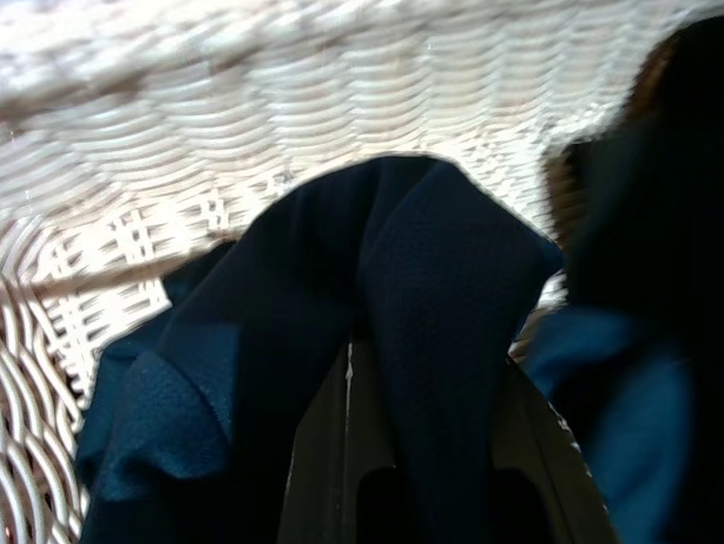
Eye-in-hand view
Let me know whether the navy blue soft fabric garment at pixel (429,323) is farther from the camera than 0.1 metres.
Nope

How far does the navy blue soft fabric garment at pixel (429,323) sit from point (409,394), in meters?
About 0.012 metres

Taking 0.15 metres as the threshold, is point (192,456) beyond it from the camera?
Nope

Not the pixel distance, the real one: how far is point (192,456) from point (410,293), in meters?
About 0.047 metres

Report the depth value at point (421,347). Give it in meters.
About 0.075 metres

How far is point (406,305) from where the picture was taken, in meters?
About 0.078 metres

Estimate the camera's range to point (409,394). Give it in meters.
About 0.073 metres

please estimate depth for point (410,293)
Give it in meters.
About 0.079 metres

